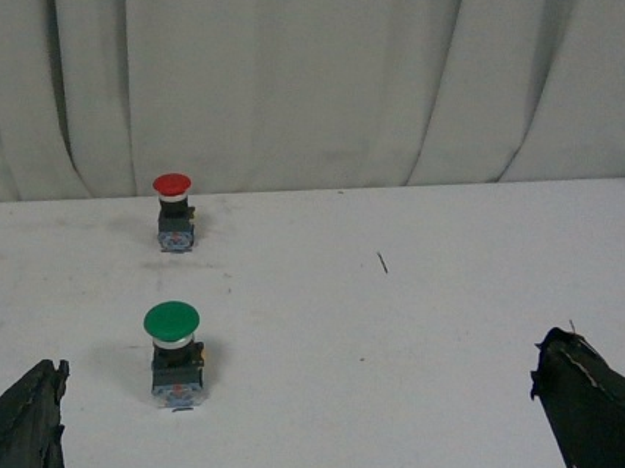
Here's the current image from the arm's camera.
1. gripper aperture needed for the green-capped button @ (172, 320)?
0.037m
